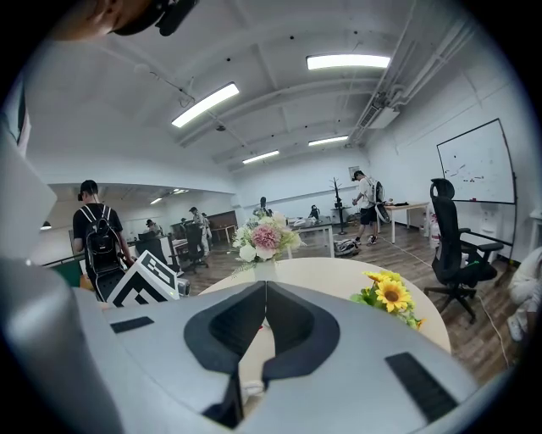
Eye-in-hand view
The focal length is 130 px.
[INFO] real distance the spot at (163, 173) to the spot at (380, 263): 4.75 m
[INFO] real distance the spot at (273, 204) to the spot at (220, 230): 2.41 m
[INFO] real distance the spot at (312, 179) to the spot at (223, 122): 3.41 m
[INFO] range to the spot at (163, 173): 2.49 m
[INFO] the spot at (220, 230) distance from viewpoint: 5.08 m
